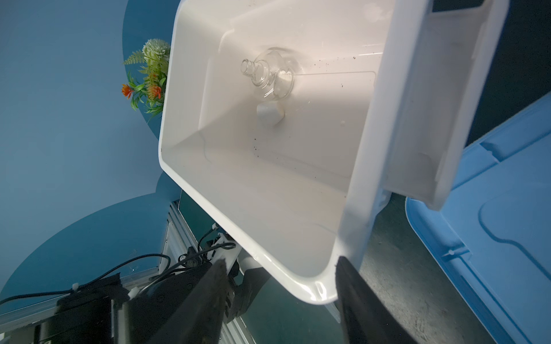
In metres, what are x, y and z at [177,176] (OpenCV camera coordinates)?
(-0.132, 0.022, 0.257)

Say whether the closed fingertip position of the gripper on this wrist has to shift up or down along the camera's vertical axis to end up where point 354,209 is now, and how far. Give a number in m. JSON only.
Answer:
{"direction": "up", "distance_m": 0.026}

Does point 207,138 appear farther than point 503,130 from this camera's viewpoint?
Yes

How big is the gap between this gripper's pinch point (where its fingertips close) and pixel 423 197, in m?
0.081

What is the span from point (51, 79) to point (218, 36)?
44.2cm

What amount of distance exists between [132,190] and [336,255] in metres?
0.732

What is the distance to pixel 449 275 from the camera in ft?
0.607

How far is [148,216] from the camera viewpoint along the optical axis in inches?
27.37

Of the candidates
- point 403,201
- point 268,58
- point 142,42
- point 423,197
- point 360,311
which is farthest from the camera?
point 142,42

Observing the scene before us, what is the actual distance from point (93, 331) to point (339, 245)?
0.246m

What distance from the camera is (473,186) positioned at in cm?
18.5

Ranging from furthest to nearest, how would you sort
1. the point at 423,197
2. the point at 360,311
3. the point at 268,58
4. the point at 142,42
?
1. the point at 142,42
2. the point at 268,58
3. the point at 423,197
4. the point at 360,311

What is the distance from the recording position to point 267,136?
0.381 m

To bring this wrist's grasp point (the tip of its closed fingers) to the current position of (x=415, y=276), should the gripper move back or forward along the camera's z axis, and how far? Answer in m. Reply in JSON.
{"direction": "forward", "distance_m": 0.122}

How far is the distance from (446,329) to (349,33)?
0.318m

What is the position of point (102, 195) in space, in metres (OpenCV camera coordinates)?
(-0.530, 0.108, 0.585)

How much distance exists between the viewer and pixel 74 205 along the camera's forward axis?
0.551 meters

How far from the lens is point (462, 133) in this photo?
0.087 metres

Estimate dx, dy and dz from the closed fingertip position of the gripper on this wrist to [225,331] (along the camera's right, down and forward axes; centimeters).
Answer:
(-11.9, 33.0, 35.8)

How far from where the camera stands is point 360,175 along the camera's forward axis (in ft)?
0.316

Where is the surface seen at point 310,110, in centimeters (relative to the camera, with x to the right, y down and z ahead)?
(5.4, -7.3, 31.6)

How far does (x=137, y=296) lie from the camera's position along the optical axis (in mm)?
182

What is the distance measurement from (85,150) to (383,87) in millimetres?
716

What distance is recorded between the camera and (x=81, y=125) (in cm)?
49.9

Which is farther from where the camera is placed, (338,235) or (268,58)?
(268,58)

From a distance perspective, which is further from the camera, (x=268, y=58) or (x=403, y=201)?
(x=268, y=58)

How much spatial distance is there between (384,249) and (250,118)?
0.292 m
